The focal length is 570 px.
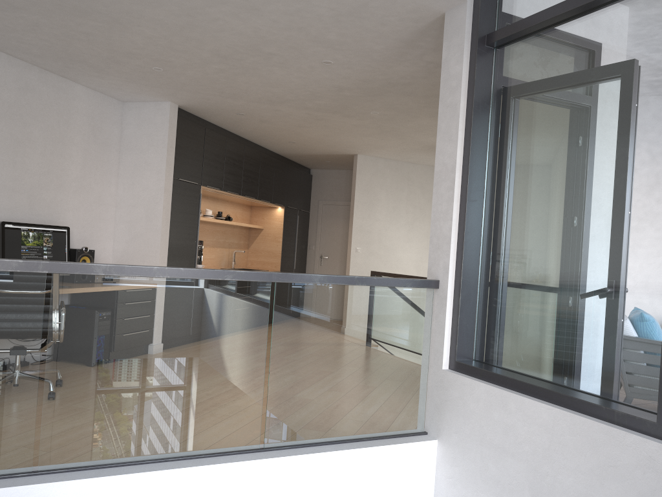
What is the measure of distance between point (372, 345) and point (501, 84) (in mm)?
1624

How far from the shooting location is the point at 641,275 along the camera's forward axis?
2402mm

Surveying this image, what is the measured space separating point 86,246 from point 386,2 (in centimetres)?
408

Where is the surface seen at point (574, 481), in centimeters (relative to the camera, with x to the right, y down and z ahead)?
(103, 99, 243)

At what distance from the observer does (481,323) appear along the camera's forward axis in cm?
324

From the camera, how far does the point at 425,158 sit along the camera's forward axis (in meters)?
8.52

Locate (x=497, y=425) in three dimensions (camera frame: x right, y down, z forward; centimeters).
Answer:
(83, 88, 285)

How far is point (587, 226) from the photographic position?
104 inches

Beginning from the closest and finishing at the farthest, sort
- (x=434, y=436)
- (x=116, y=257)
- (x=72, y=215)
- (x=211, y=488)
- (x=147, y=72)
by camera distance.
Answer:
(x=211, y=488)
(x=434, y=436)
(x=147, y=72)
(x=72, y=215)
(x=116, y=257)

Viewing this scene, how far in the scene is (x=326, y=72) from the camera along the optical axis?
4.75 m

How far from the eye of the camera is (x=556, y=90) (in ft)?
9.40

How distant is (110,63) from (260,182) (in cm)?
363

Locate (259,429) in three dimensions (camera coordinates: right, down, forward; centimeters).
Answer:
(-36, 90, 286)

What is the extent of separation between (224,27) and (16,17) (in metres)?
1.47

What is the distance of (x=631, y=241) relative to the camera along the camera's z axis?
2.45m

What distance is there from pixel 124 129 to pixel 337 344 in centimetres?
437

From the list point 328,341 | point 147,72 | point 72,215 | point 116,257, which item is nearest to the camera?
point 328,341

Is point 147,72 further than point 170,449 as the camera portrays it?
Yes

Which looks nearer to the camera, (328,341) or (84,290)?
(84,290)

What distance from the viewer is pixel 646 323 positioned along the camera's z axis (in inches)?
93.3

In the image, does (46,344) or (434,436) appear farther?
(46,344)

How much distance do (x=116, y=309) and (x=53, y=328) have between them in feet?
0.84

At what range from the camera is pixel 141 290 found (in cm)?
259
